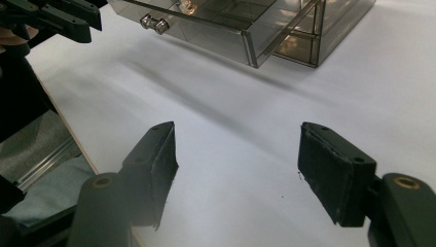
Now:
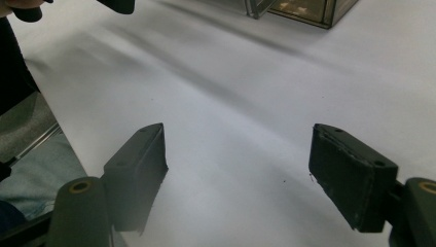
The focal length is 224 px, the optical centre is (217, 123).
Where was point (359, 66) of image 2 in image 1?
[341, 100]
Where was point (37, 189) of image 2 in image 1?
[53, 211]
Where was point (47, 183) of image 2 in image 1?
[61, 205]
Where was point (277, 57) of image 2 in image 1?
[273, 91]
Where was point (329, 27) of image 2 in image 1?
[316, 66]
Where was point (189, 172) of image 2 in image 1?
[200, 191]
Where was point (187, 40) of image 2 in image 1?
[195, 76]
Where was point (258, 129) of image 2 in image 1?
[258, 153]
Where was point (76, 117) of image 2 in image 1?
[97, 143]
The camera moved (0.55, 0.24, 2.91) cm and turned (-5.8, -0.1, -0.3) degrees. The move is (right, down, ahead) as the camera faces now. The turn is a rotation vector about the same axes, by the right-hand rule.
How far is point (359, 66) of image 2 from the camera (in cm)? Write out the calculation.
Match in image 1: (341, 100)
Lens distortion: small
Corrected for the turn = (341, 100) rotated by (5.8, 0.1, 0.3) degrees = (344, 77)
Disparity in x = 344 − 359 = -15 px
Pixels from centre = 344 − 217 = 127 px
Depth = (focal length × move right − pixels from centre × move ahead) / disparity = (224 × 0.55 − 127 × 2.91) / (-15) = (123.2 − 369.57) / (-15) = -246.37 / (-15) = 16.4 cm
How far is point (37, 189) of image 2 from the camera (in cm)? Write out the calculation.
Match in image 1: (53, 211)
Lens distortion: small
Corrected for the turn = (53, 211) rotated by (5.8, 0.1, 0.3) degrees = (59, 185)
Disparity in x = 59 − 37 = 22 px
Pixels from centre = 59 − 217 = -158 px
Depth = (focal length × move right − pixels from centre × move ahead) / disparity = (224 × 0.55 − (-158) × 2.91) / 22 = (123.2 − (-459.78)) / 22 = 582.98 / 22 = 26.5 cm
